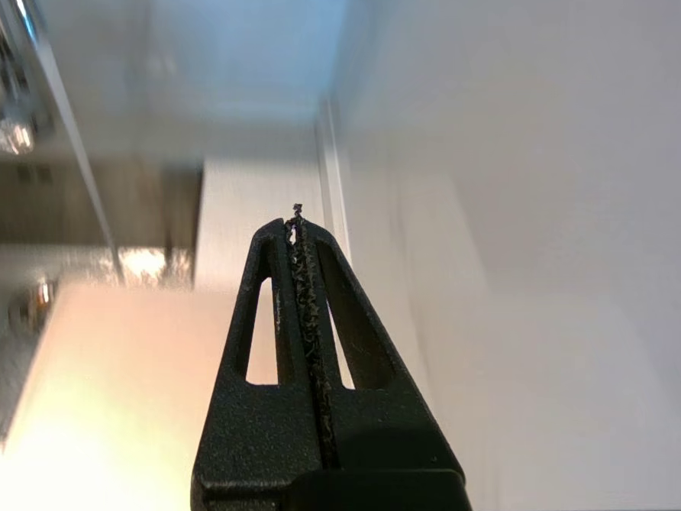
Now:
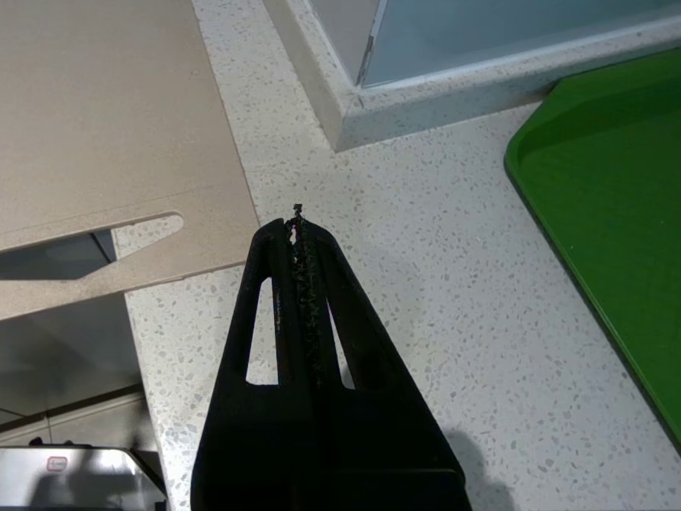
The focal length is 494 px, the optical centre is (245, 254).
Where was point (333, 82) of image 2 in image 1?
out of view
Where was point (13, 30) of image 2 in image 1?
[124, 407]
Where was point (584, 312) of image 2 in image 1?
out of view
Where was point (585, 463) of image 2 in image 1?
out of view
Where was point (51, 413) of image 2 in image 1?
out of view
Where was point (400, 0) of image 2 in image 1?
out of view
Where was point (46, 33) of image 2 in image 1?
[148, 420]
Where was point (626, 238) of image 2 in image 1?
out of view
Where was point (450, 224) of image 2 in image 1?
out of view
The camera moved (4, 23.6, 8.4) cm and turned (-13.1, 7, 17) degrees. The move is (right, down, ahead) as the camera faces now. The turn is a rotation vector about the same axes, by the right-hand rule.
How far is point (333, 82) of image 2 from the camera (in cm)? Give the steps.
Same point in image 1: out of view, so can't triangulate
Depth by eye ≈ 32.8 cm
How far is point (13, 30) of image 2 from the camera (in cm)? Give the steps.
Same point in image 1: (124, 407)
Lens distortion: small
Corrected for the turn = (124, 407) rotated by (13.1, -7, -17) degrees = (100, 330)
Shift in y = 330 - 30 = 300 px
Pixels from centre = 330 - 254 = 76 px
Depth = (focal length * move down - pixels from centre * move ahead) / shift = (494 * 23.6 - 76 * 8.4) / 300 = (11658.4 - 638.4) / 300 = 11020 / 300 = 36.7 cm
